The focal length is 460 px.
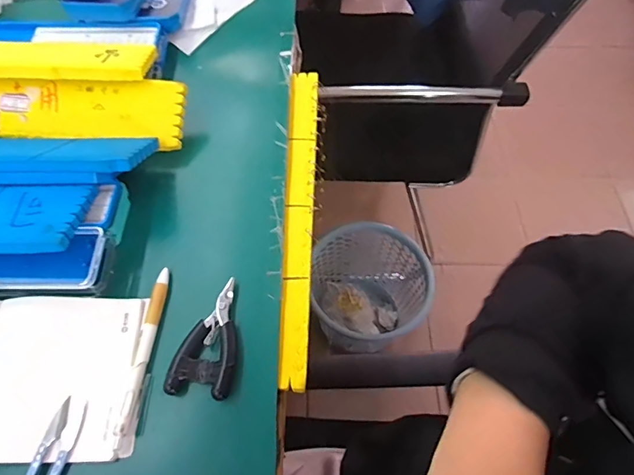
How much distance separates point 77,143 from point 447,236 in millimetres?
1070

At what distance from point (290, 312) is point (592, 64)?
6.847 ft

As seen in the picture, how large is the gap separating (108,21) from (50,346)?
389 millimetres

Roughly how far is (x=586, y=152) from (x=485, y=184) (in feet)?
2.485

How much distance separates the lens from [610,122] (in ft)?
6.171

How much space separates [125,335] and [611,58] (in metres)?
2.221

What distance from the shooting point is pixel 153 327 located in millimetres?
367

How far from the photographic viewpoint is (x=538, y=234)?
1.371 m

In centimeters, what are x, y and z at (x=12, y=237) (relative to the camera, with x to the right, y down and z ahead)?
(-23.7, 0.0, 34.5)

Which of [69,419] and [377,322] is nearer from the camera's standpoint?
[69,419]

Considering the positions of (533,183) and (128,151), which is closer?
(128,151)

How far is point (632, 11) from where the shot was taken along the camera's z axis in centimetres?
202.2

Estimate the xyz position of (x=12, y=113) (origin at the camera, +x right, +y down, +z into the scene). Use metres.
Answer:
(-0.313, -0.127, 0.457)

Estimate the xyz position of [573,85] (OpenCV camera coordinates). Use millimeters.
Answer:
(1057, -626, 1925)

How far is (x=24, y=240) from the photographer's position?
34.1cm

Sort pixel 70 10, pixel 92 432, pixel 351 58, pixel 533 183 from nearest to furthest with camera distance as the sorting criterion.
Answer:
pixel 92 432
pixel 70 10
pixel 351 58
pixel 533 183

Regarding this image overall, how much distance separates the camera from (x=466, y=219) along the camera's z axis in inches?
53.50

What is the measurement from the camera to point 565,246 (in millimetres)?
330

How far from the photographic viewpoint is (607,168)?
186.1cm

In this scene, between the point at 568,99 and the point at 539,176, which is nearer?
the point at 539,176

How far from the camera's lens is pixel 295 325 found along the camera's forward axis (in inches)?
14.57

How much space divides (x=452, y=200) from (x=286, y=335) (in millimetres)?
1103

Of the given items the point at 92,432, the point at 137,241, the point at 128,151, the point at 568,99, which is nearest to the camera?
the point at 92,432
